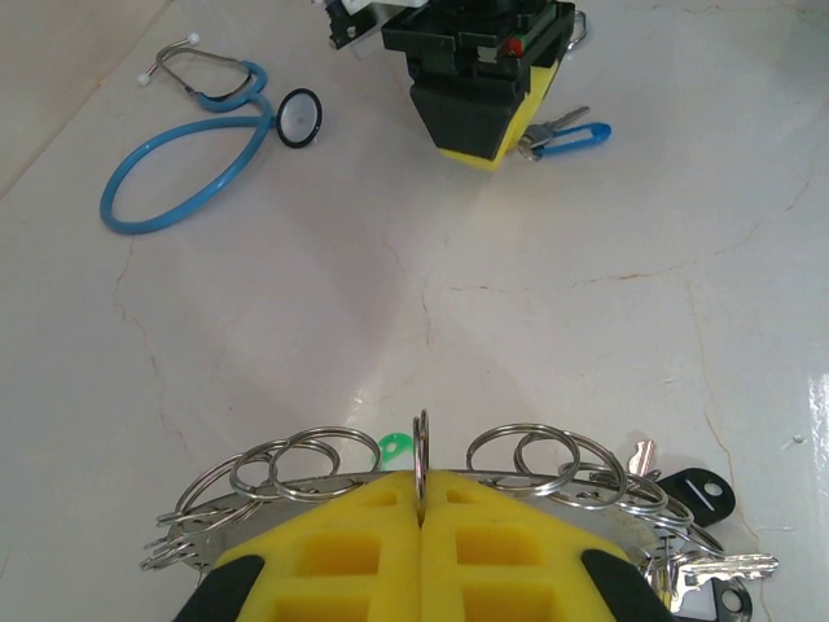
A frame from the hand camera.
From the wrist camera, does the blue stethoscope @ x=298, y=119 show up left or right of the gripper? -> left
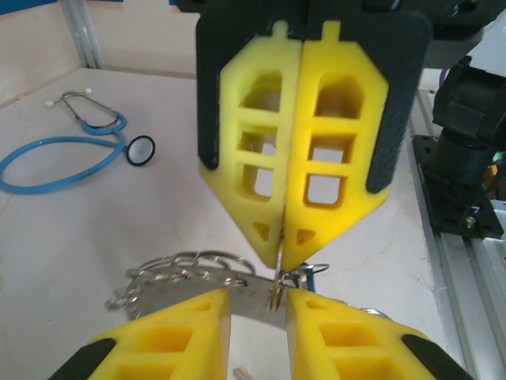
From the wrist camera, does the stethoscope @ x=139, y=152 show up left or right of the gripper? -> left
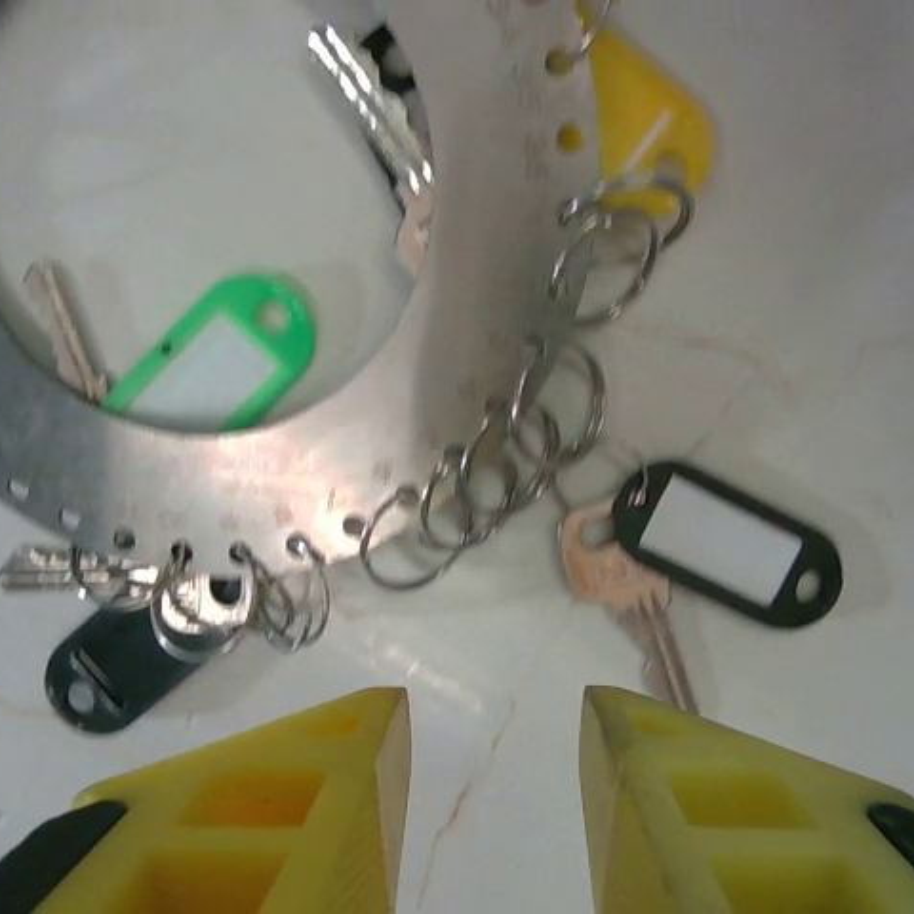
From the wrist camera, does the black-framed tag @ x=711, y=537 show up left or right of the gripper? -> right
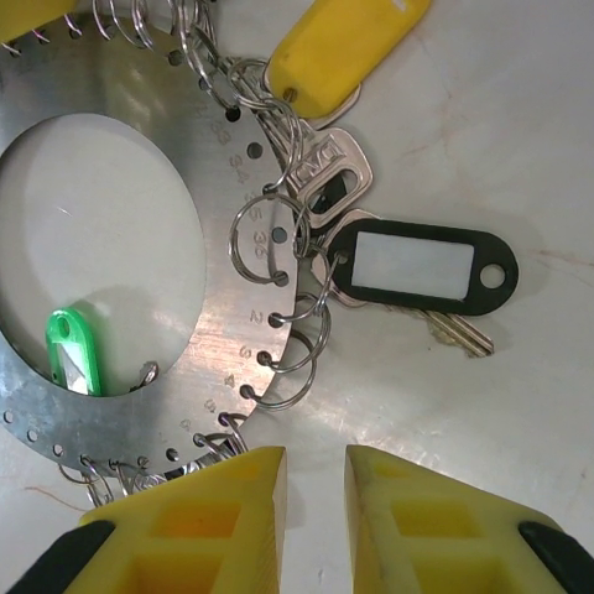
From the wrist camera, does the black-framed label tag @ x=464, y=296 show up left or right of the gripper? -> right
